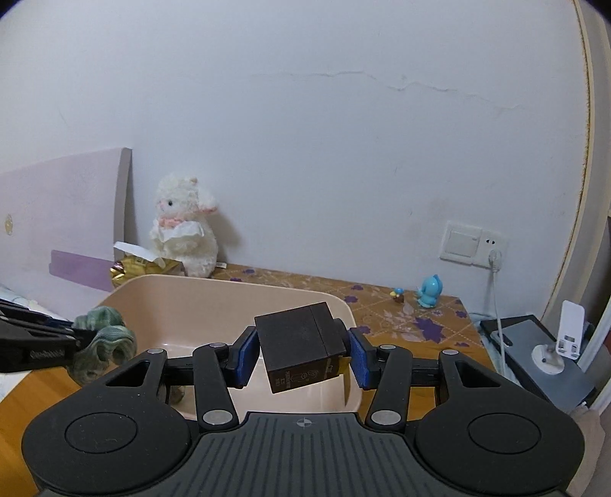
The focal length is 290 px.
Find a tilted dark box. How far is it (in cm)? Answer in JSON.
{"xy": [300, 350], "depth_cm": 12.0}
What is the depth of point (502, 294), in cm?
58.7
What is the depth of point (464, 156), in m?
0.488
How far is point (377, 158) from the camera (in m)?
0.525
